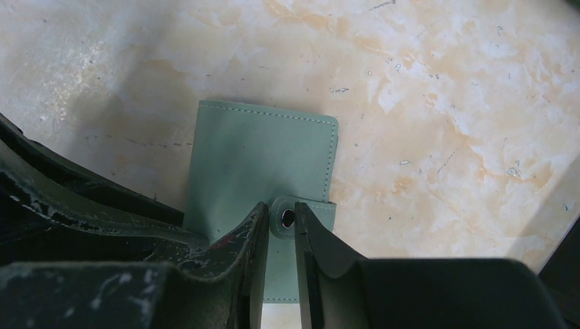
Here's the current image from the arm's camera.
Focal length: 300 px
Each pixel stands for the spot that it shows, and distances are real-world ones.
Operator: Between point (1, 160) and point (394, 114), how far is it? Reply in plain English.
Robot: The direct distance between point (394, 114) and point (1, 160) works out to 17.8 cm.
Operator: Between point (498, 168) and point (332, 162), how far is it? Reply in plain English.
Robot: The direct distance between point (332, 162) and point (498, 168) works out to 13.1 cm.
Operator: Between point (311, 157) and point (442, 139), how far is it? Reply in plain English.
Robot: The direct distance between point (442, 139) and point (311, 157) works out to 9.7 cm.
